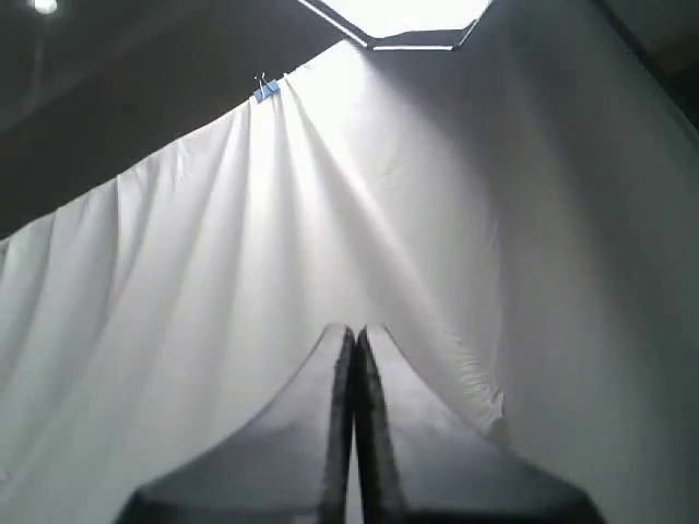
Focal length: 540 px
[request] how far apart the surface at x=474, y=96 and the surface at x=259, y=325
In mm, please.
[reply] approx. 570 millimeters
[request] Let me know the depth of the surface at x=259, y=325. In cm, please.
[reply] approx. 98 centimeters
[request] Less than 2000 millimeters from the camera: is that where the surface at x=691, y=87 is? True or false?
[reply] true
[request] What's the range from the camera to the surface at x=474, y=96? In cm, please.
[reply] approx. 97 centimeters
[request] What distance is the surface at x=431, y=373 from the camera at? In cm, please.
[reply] approx. 88 centimeters
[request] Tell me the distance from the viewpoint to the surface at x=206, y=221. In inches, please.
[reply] approx. 41 inches
